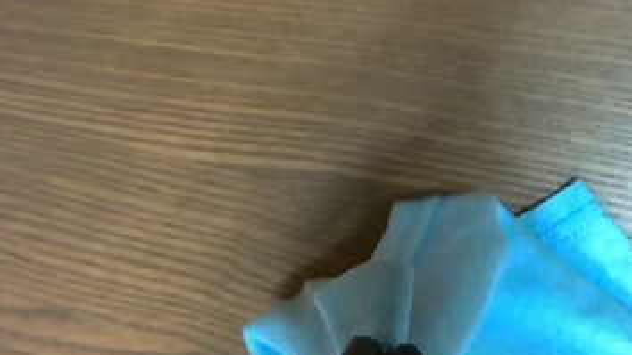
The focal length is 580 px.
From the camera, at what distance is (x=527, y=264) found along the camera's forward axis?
20.2 cm

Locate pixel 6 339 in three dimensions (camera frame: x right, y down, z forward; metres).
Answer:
(-0.142, 0.075, 0.290)

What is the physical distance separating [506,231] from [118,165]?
6.70 inches

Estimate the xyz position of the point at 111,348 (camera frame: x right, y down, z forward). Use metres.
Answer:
(-0.089, 0.076, 0.271)

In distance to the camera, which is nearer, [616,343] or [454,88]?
[616,343]

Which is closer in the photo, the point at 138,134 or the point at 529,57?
the point at 529,57

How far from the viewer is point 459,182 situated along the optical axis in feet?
0.718

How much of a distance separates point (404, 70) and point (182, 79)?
3.83 inches

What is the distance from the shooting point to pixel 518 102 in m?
0.211

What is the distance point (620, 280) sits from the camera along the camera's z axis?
0.643ft

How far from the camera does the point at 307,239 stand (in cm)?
24.0

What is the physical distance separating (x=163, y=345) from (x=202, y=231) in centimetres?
5.3

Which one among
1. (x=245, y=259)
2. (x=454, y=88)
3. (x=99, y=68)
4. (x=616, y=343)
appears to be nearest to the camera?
(x=616, y=343)

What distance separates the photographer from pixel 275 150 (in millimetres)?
244

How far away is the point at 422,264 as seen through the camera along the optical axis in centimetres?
21.3

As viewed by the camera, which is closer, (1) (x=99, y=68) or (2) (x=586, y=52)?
(2) (x=586, y=52)

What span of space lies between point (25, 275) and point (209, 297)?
94 millimetres

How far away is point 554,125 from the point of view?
0.679 feet

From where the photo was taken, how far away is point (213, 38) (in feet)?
0.832

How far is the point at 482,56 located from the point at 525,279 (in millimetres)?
85

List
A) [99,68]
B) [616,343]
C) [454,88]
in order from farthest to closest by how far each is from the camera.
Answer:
1. [99,68]
2. [454,88]
3. [616,343]

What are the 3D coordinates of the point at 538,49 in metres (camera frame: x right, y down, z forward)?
(0.084, -0.048, 0.209)

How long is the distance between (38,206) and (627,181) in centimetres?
25.4
